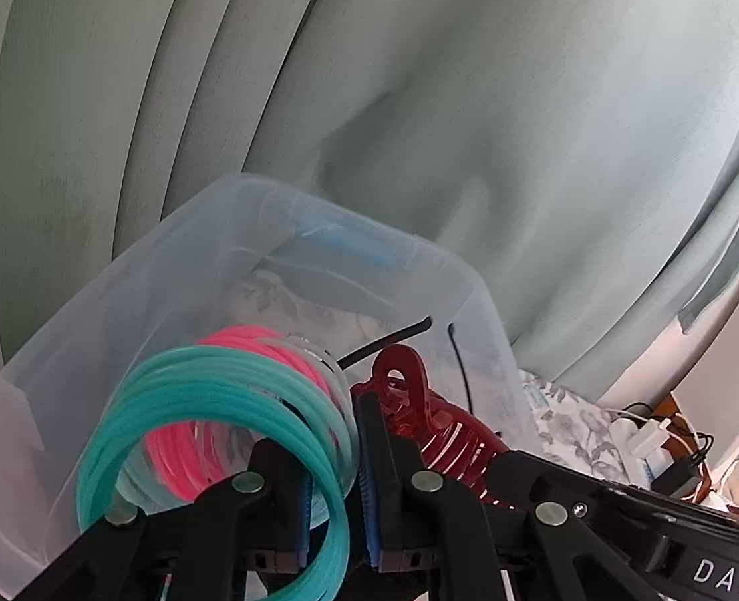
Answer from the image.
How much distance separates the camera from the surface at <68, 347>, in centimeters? 11.6cm or so.
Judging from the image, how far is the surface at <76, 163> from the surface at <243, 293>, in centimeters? About 18.2cm, straight-line.
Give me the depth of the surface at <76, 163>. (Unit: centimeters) Estimated at 16.0cm.
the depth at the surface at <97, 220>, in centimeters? It's roughly 20.0cm from the lens.
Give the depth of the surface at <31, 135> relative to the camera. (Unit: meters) Approximately 0.126m.
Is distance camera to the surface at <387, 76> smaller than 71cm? yes
